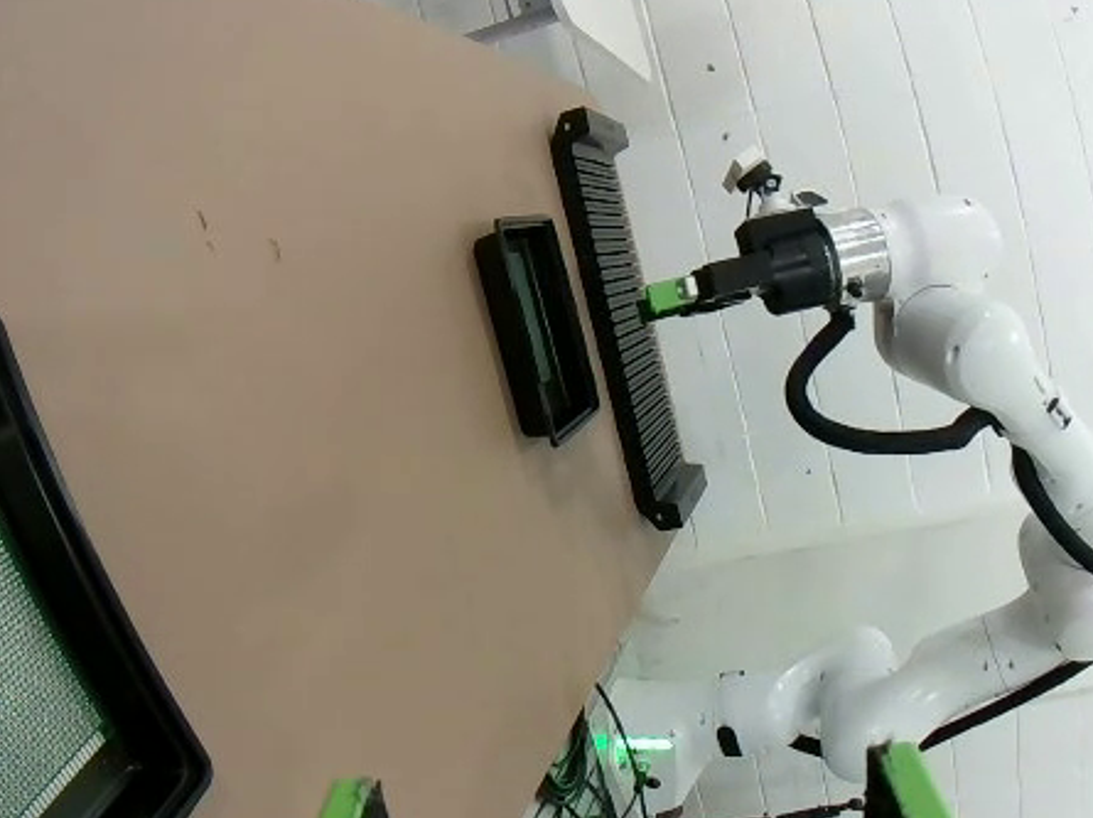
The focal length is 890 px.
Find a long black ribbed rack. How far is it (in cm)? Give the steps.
Location: (588, 138)
Edges: (581, 108), (677, 527)
Size in pixels = sqrt((677 - 581)**2 + (527 - 108)**2) = 430 px
Actual size ~ 47.6 cm
Distance = focal length * actual size / size in pixels = 890 * 47.6 / 430 = 98.5 cm
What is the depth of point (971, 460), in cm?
206.0
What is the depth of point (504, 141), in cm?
77.3
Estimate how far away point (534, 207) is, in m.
0.822
